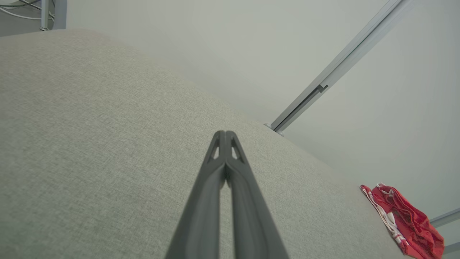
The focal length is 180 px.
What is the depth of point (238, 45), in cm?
64.3
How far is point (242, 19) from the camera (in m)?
0.599
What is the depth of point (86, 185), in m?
0.163
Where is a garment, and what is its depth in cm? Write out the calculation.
Pixel: (404, 221)
Edge pixels: (388, 231), (418, 209)
Span in the image = √((418 - 388)² + (231 - 209)²) = 37 px
Physical span ≈ 9.1 cm
Distance from the camera = focal length × physical span / span in the image = 180 × 9.1 / 37 = 44.3 cm
